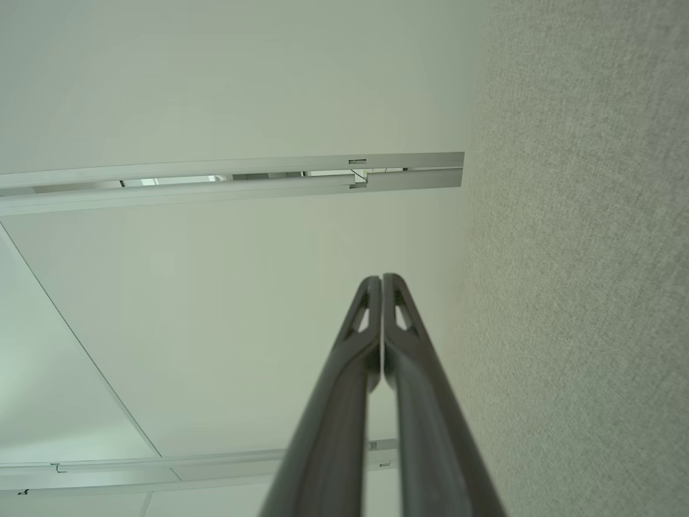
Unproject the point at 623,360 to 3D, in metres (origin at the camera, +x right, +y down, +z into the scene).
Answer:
(0.133, 0.049, 0.159)

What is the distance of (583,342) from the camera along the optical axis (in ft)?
0.611

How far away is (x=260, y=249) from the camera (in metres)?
0.823

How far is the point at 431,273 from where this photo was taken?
0.852m

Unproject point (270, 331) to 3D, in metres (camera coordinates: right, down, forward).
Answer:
(-0.196, 0.193, 0.963)

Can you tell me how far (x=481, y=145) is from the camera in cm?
33.2

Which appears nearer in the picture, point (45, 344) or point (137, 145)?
point (137, 145)

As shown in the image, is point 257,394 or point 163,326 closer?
point 163,326

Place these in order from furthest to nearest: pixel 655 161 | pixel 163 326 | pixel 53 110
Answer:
pixel 163 326
pixel 53 110
pixel 655 161

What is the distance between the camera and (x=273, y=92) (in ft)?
2.119

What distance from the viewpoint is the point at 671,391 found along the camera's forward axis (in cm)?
13.4

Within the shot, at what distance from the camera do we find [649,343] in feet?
0.470

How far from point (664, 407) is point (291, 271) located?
30.17 inches

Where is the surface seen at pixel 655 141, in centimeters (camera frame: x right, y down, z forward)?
(12.7, -4.8, 13.4)

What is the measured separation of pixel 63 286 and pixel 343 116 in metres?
0.785

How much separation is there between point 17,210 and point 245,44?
24.30 inches

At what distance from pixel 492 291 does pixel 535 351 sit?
77 mm

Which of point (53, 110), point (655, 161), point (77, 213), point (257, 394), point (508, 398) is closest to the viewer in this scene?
point (655, 161)

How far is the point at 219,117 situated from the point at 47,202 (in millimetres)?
427

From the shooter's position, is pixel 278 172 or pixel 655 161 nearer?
pixel 655 161

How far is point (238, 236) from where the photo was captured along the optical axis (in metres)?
0.806

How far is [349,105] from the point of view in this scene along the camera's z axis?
0.652 metres

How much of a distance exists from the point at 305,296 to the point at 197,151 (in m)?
0.406
